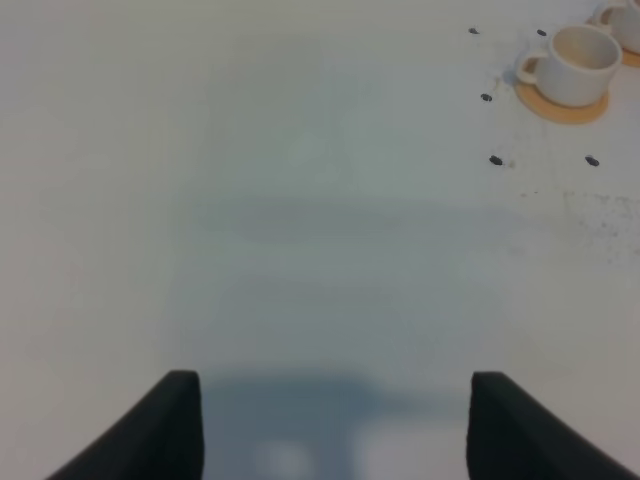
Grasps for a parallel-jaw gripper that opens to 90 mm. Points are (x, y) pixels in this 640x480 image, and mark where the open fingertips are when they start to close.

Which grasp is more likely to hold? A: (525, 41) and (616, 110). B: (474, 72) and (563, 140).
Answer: A

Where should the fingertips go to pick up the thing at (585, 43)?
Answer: [[529, 42], [614, 107]]

